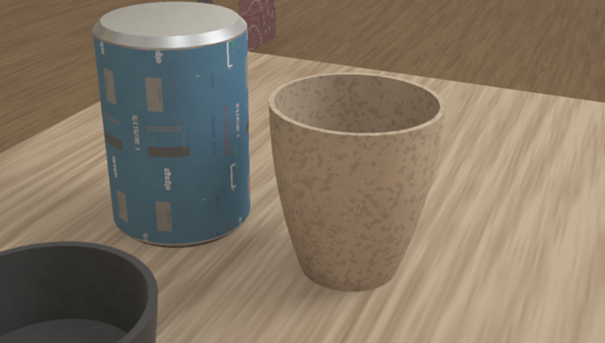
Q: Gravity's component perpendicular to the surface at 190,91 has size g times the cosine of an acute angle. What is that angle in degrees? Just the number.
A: 90
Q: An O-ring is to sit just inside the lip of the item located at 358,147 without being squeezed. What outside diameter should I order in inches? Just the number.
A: 2.9
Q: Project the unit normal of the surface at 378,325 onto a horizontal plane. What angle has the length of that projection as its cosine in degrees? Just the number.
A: 90
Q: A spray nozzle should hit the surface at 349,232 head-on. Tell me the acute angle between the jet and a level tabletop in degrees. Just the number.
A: 11
